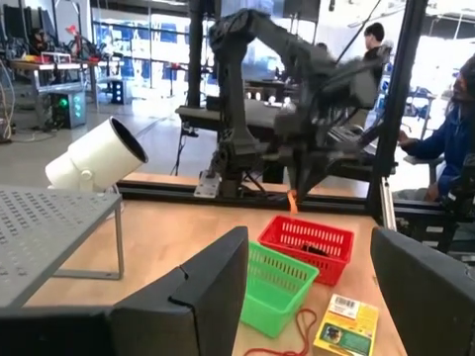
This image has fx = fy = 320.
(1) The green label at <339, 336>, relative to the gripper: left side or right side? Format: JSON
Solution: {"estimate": "right"}
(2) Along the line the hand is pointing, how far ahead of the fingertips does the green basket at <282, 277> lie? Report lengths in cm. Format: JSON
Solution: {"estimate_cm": 31.9}
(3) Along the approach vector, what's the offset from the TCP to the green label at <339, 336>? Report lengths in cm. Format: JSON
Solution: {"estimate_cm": 21.8}
